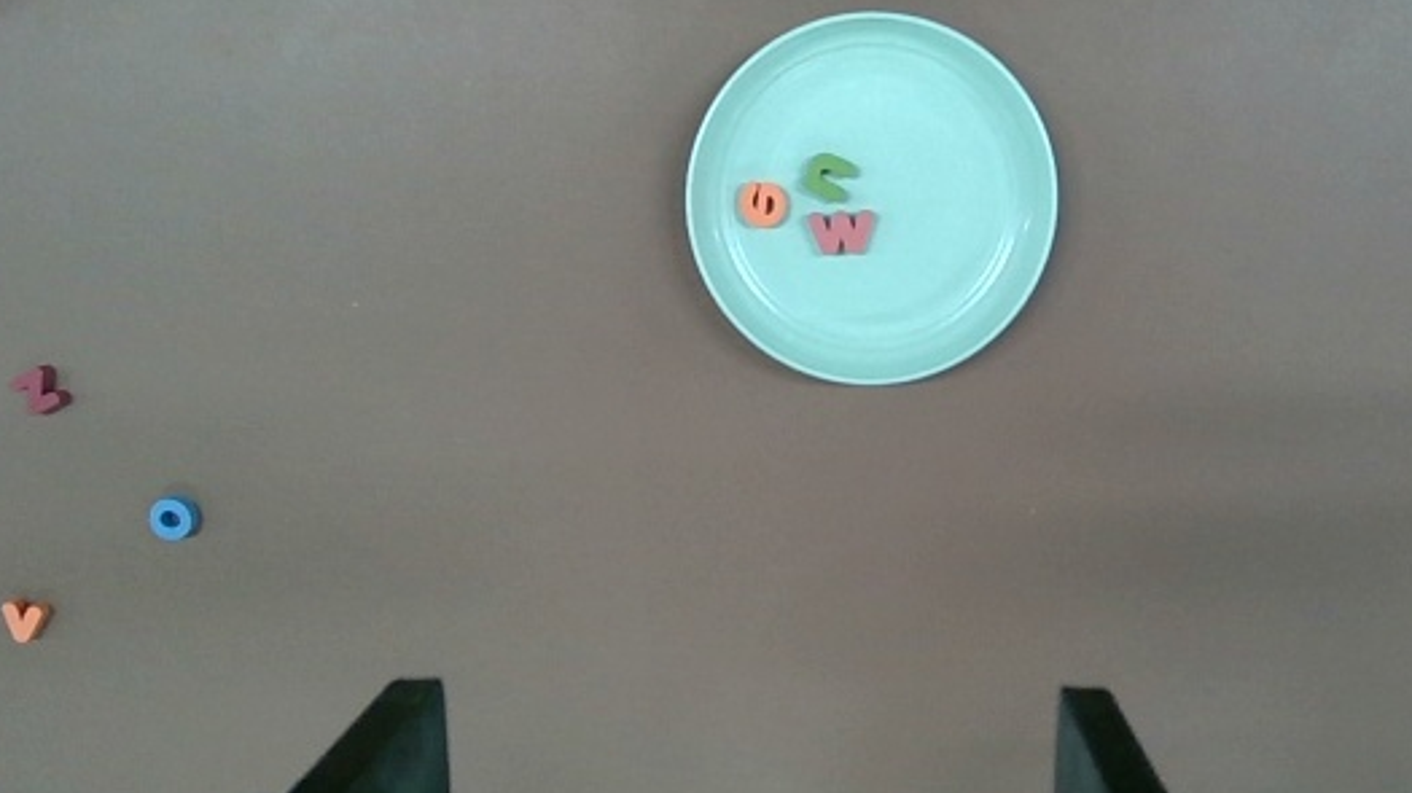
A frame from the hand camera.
the blue plate located at (x=905, y=98) width, estimated:
19.7 centimeters.
